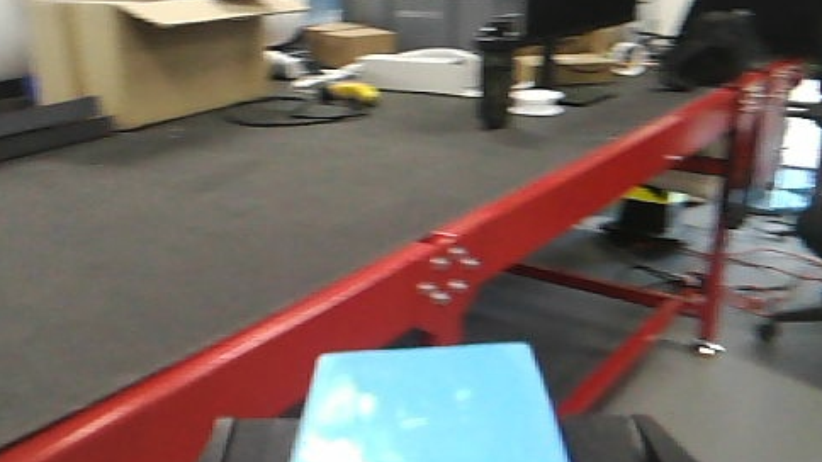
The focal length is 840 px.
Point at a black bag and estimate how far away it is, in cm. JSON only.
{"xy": [726, 33], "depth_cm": 194.8}
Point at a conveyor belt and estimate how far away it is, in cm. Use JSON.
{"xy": [53, 277], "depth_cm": 98.5}
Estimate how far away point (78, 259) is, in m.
1.041
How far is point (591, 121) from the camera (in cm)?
168.8
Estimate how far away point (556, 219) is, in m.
1.340
